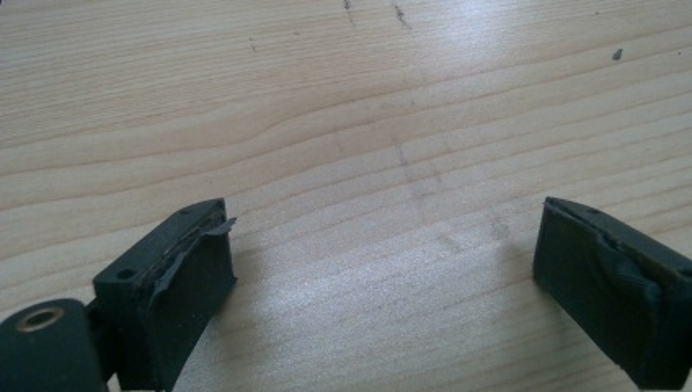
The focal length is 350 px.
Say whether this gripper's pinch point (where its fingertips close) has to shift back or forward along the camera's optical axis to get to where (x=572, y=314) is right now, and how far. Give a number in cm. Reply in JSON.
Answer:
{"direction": "back", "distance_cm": 3.3}

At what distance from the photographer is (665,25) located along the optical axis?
0.149 meters

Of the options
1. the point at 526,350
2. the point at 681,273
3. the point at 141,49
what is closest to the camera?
the point at 681,273

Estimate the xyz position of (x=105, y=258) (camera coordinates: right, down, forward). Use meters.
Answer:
(-0.074, 0.020, 0.108)

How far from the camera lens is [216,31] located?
149 millimetres

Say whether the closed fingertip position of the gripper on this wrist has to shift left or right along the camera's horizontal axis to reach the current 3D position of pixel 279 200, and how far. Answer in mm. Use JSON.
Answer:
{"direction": "left", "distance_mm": 32}

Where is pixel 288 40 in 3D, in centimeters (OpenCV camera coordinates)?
(-2.3, -6.5, 14.7)

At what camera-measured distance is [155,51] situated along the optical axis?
14.4 cm

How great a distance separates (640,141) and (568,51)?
0.046 metres

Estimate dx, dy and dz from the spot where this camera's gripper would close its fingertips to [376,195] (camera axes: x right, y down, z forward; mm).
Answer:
(0, -7, 5)

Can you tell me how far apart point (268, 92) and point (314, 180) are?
0.042 metres

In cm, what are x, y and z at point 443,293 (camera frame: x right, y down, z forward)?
(2.9, 2.9, 10.3)

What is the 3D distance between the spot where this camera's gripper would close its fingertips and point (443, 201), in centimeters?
2.2

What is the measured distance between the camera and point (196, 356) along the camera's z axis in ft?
0.313

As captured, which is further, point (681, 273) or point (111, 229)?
point (111, 229)

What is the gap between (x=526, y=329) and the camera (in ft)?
0.325

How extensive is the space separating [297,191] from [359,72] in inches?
2.21

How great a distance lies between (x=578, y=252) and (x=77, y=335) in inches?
3.69

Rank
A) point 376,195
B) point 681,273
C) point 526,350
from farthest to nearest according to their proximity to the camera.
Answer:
1. point 376,195
2. point 526,350
3. point 681,273

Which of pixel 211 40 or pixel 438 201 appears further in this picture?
pixel 211 40

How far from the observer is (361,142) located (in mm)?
125

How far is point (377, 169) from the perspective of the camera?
12.1 cm

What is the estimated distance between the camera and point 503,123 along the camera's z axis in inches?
5.07

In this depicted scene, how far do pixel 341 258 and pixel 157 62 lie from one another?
10.9 cm

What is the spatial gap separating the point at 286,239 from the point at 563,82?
12.2cm

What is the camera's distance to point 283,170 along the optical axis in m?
0.121

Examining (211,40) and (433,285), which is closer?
(433,285)
